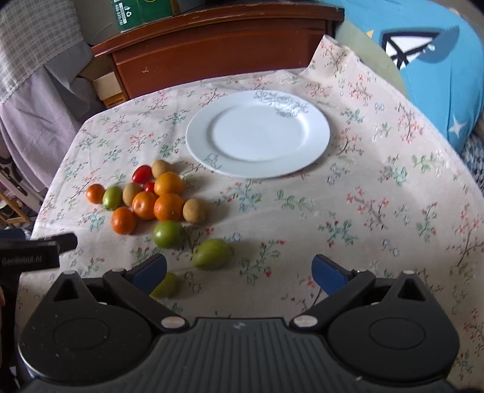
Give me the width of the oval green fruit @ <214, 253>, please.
I'd say 3.4 cm.
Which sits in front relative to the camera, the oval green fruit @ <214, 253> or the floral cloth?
Going with the oval green fruit.
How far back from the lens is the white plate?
Estimated at 31.0 cm.
